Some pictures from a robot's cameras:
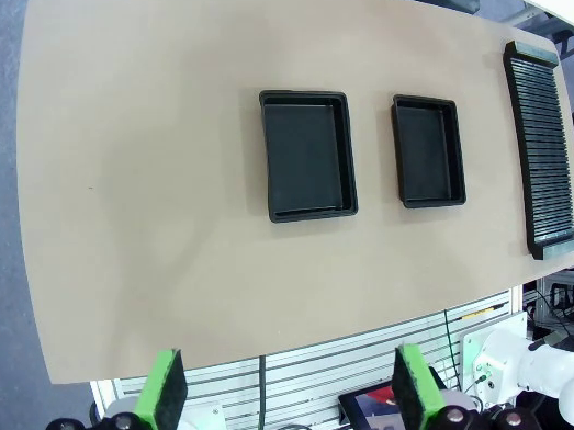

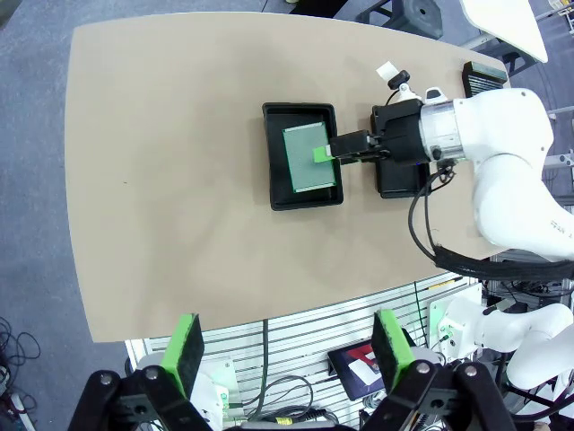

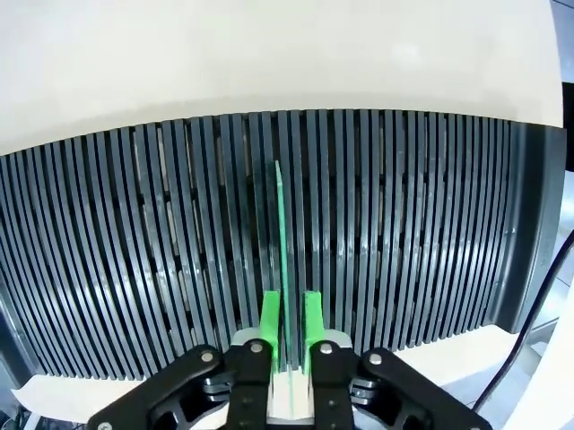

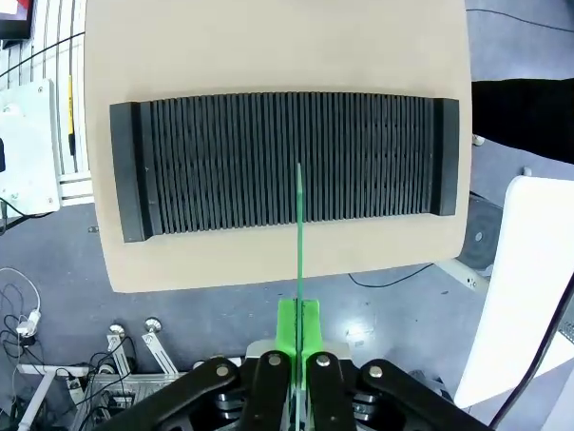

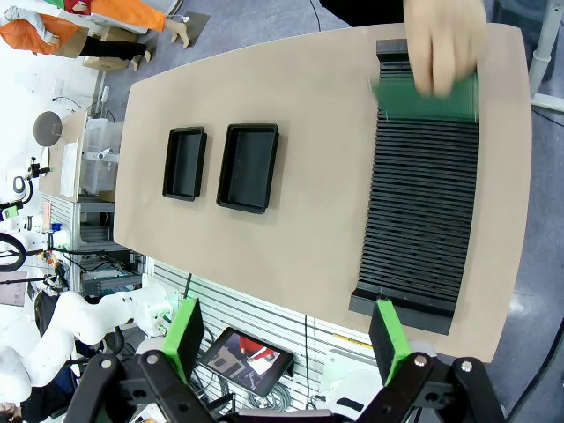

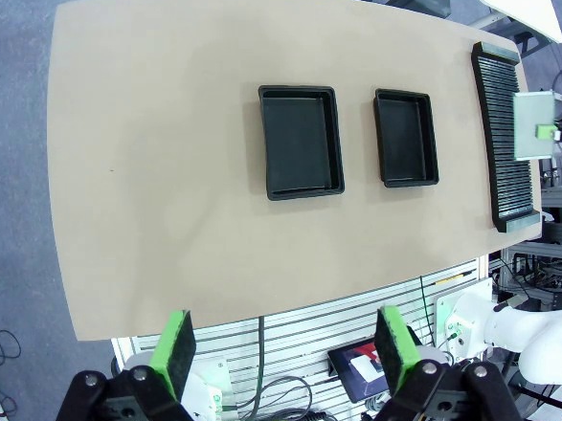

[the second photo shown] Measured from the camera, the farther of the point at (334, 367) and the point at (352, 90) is the point at (334, 367).
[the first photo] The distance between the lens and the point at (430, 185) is 66.9cm.
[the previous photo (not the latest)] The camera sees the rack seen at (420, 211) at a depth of 47.8cm.
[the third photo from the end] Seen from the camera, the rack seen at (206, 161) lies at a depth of 42.7cm.
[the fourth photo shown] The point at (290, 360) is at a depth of 11.0cm.
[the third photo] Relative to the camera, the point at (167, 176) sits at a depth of 17.1cm.
